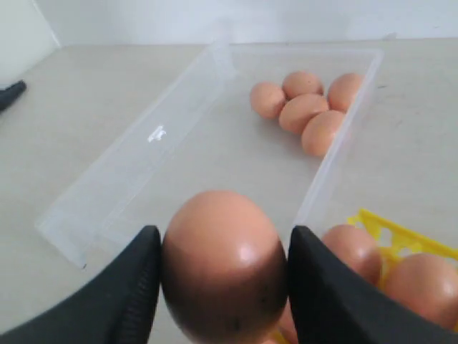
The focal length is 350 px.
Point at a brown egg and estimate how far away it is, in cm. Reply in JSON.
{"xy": [225, 259], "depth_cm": 9.5}
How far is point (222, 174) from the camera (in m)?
0.43
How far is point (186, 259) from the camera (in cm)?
9.8
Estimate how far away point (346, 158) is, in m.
0.39
